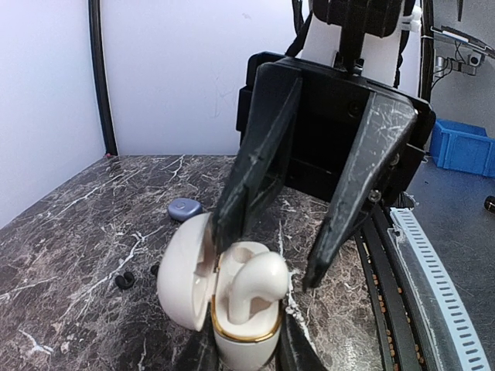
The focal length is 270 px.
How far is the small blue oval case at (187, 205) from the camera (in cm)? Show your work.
Actual size ~ 5.3 cm
Edge pixels: (169, 215), (197, 201)
Apparent size = sqrt((197 - 169)**2 + (215 - 201)**2) = 31 px
Depth = focal length * actual size / apparent size = 270 * 5.3 / 31 = 46.2 cm
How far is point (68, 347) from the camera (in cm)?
21.2
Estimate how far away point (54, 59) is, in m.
0.56
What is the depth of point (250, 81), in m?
0.13
